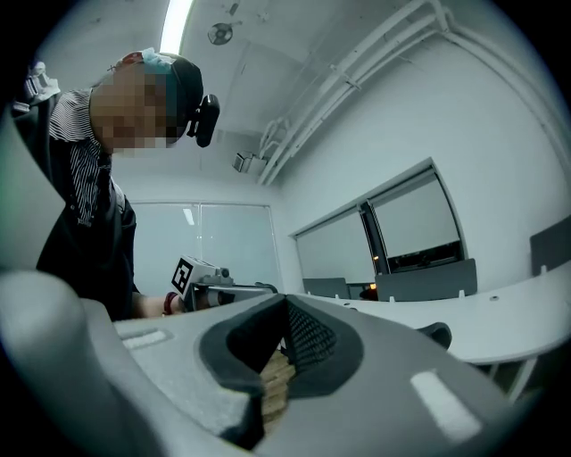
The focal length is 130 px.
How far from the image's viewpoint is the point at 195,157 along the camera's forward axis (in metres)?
2.039

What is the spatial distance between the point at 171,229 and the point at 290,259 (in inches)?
76.70

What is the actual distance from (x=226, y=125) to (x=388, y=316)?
3320 mm

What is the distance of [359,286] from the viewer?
4.555ft

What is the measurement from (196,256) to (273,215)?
1430mm

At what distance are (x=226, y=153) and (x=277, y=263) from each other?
232.4cm

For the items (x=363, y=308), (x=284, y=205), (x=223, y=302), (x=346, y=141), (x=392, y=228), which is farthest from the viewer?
(x=284, y=205)

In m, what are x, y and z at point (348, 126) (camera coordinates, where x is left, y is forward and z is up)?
(-0.733, 1.280, 1.194)

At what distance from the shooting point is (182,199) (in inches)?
69.50

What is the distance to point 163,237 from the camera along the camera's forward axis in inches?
59.90

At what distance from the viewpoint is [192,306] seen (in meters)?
0.172

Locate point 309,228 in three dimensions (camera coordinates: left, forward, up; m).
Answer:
(-0.372, 2.137, -0.003)

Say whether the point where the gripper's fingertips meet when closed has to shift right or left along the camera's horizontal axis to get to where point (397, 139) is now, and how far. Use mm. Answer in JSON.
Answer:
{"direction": "right", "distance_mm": 997}

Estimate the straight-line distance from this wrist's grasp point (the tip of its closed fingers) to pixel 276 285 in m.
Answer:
2.180

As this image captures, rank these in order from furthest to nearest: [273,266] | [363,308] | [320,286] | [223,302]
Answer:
[273,266]
[320,286]
[363,308]
[223,302]

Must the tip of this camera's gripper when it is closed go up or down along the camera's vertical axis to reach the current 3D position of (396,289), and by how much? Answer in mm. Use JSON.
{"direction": "down", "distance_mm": 462}

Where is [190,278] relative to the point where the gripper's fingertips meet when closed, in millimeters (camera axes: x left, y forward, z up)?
(149, 80, -29)

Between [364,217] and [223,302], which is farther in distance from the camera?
[364,217]

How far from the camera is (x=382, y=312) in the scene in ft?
2.660

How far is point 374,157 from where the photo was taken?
1.085 meters

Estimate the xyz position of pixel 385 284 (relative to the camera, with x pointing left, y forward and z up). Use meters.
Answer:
(-0.868, 0.965, -0.491)

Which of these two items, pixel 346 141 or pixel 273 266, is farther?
pixel 273 266

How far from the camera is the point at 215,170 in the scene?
2174 mm

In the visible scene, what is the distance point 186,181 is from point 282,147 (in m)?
1.655

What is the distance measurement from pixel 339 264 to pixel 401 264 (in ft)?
2.464

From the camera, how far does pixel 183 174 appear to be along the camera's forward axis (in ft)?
6.167

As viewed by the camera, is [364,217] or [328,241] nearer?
[364,217]
